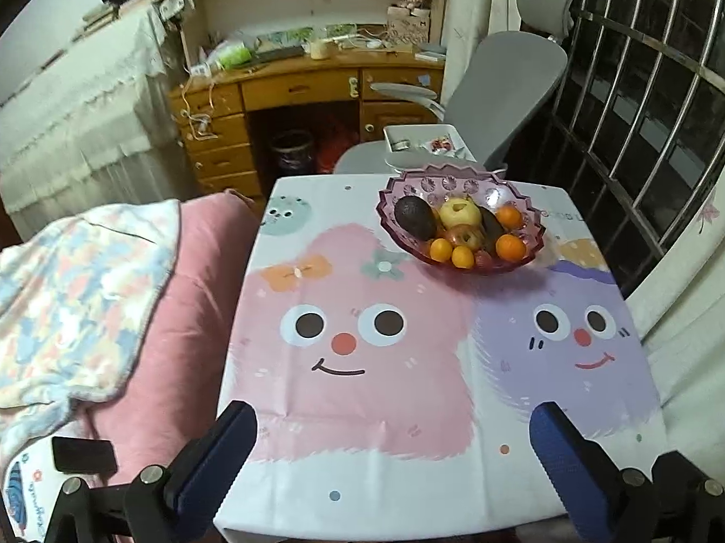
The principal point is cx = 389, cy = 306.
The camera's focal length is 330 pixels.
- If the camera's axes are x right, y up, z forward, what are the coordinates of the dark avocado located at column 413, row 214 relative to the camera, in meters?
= [0.036, 0.146, 0.485]
